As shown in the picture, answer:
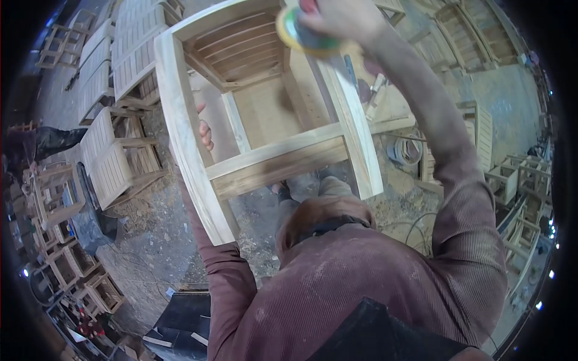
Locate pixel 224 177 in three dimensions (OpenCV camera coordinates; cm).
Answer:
(-9.1, -0.7, 28.0)

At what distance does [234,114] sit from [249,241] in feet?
3.23

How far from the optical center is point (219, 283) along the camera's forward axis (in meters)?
0.27

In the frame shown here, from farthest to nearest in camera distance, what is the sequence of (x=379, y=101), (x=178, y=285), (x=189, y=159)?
(x=178, y=285), (x=379, y=101), (x=189, y=159)

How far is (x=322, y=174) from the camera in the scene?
1.07 m

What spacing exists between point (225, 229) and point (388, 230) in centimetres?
142.7

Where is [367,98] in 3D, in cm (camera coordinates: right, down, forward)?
(37.7, -37.6, 70.4)

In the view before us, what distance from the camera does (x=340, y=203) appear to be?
0.41 metres

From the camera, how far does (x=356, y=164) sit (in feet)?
0.88

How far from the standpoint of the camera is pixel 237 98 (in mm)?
724

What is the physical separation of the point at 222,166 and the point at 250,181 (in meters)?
0.05

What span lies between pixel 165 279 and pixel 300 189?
5.671 feet

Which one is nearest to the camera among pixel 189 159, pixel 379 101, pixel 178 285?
pixel 189 159

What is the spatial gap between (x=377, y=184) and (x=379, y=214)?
1.20 m

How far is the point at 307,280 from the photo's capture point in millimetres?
186

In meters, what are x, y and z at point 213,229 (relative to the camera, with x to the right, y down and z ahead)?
(-0.116, 0.079, 0.286)

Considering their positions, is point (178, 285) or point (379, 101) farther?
point (178, 285)

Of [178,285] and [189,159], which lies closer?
[189,159]

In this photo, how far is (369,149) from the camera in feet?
0.86

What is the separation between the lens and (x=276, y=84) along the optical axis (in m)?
0.69

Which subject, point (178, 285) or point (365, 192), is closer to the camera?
point (365, 192)

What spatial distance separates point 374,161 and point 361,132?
0.163ft

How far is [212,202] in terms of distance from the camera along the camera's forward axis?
0.28 meters
